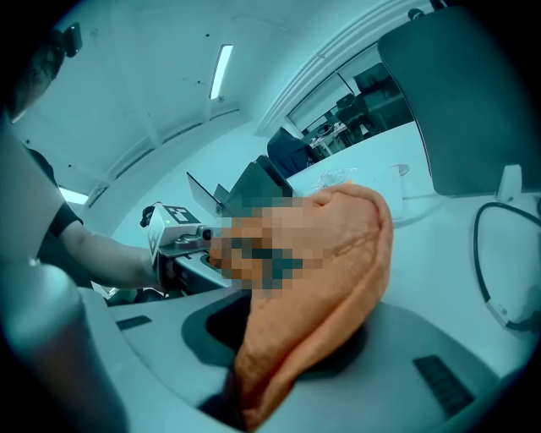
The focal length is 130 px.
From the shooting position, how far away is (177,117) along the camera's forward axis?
2.02m

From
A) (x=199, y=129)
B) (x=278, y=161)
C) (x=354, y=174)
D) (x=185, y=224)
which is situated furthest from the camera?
(x=199, y=129)

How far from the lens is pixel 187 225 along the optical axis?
0.18m

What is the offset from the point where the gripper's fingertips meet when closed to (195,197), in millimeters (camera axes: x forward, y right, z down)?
(744, -557, -206)

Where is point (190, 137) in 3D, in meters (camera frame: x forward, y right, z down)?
(2.466, -1.972, -1.950)

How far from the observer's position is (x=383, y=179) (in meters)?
0.25

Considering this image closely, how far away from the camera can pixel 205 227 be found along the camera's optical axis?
0.666 feet

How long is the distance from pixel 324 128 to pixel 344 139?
78.9cm

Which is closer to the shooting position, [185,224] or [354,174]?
[185,224]

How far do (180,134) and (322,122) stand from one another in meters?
3.44

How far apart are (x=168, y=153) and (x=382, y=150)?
3.57m

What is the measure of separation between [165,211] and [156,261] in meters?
0.08

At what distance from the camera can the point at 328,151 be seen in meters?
2.34

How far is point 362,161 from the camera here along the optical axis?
40.4 cm

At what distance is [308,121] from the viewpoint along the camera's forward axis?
271.1 cm

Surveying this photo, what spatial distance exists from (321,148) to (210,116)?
2968 mm

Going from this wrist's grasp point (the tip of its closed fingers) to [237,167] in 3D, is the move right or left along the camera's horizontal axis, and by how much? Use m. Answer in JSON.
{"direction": "left", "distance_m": 0.821}

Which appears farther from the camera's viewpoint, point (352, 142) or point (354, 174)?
point (352, 142)

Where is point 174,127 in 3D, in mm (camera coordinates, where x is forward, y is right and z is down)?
(2211, -2331, -2169)

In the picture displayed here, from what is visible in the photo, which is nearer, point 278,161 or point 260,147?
point 278,161

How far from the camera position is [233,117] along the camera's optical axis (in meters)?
2.96

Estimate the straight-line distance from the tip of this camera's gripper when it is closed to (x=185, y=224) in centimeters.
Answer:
15.3

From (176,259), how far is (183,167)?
3122 millimetres

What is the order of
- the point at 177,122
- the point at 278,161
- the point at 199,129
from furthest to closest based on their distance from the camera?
the point at 199,129 > the point at 177,122 > the point at 278,161

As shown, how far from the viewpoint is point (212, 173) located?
2.63 meters

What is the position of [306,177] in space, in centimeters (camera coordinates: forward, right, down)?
(76.5, 21.3, -25.8)
